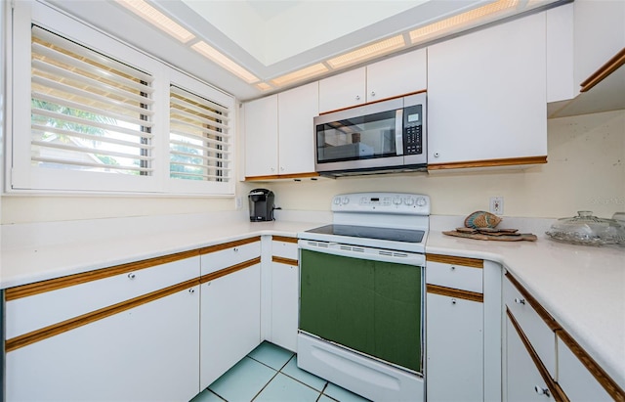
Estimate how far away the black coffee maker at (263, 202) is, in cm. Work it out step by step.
Edge pixels: (261, 188), (261, 221)
Actual span ≈ 33.3 cm
Apparent span = 221 − 188 = 33 px
Focal length ≈ 230 px
Depth = focal length × actual span ÷ apparent span = 230 × 33.3 ÷ 33 = 232.1 cm
